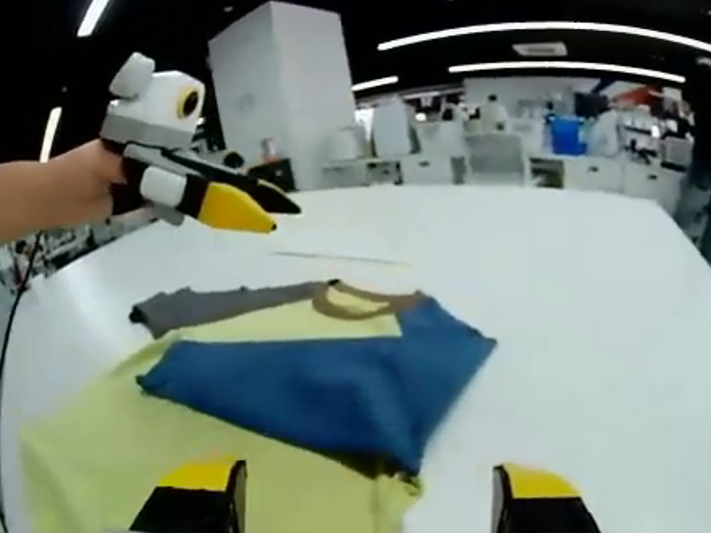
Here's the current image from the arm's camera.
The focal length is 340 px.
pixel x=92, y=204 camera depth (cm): 21
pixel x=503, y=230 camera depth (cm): 55
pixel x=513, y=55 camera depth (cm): 483
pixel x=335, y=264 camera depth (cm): 51
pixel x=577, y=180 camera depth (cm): 177
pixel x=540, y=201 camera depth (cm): 71
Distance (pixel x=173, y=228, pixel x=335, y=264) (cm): 107
